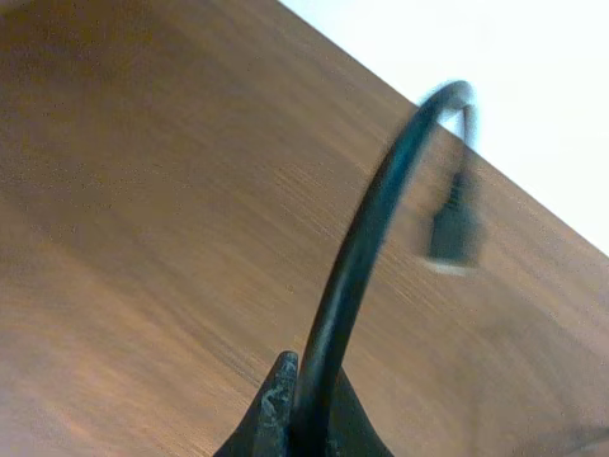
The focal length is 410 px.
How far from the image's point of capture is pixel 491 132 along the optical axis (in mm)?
529

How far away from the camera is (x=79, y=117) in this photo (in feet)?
1.39

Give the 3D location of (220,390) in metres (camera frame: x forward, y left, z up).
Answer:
(0.362, 0.074, -0.142)

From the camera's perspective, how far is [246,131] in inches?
18.59

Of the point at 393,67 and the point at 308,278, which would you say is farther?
the point at 393,67

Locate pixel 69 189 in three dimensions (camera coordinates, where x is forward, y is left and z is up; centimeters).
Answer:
(39.4, 22.2, 3.7)

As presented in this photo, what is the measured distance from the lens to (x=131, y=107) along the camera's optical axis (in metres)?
0.45

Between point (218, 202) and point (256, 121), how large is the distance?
11.5cm

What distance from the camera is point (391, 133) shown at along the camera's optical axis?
0.53 metres

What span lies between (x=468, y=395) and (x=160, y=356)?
0.31 meters

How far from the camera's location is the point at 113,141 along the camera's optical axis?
0.42m

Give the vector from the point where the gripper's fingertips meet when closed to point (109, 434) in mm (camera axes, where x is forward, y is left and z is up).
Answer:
(234, 156, -130)

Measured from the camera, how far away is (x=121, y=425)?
333 mm

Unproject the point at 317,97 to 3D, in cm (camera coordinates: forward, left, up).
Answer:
(52.0, -1.7, 16.6)

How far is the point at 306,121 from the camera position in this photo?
50.1 centimetres

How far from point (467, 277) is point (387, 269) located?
0.340ft

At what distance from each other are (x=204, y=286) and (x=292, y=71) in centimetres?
29.7

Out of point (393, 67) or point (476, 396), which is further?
point (393, 67)

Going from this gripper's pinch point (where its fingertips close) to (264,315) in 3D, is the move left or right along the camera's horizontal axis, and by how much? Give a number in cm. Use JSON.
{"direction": "left", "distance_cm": 4.0}

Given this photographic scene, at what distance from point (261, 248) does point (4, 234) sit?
0.23 meters

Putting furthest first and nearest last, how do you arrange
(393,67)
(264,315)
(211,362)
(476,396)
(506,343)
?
1. (393,67)
2. (506,343)
3. (476,396)
4. (264,315)
5. (211,362)

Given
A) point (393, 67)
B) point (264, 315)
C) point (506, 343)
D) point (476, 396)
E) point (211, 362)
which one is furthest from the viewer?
point (393, 67)

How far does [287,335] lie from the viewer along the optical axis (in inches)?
15.60

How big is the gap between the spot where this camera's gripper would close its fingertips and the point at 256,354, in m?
0.30

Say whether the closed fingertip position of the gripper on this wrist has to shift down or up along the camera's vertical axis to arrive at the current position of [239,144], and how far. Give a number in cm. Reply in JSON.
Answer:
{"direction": "up", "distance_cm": 12.8}

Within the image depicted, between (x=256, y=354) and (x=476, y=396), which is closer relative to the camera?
(x=256, y=354)

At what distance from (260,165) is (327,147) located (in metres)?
0.09
